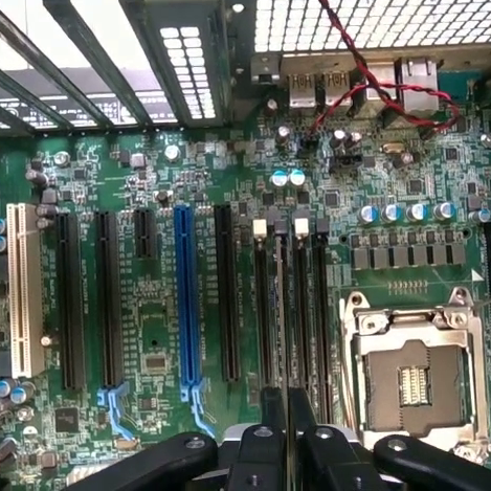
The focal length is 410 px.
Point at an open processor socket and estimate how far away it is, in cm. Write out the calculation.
Location: (415, 377)
Edge pixels: (342, 379), (483, 374)
Size in pixels = √((483 − 342)² + (379 − 374)²) = 141 px
Actual size ≈ 7.6 cm
Distance = focal length × actual size ÷ size in pixels = 410 × 7.6 ÷ 141 = 22.1 cm
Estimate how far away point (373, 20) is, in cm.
16.2
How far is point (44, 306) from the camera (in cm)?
21.2
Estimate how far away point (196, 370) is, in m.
0.205
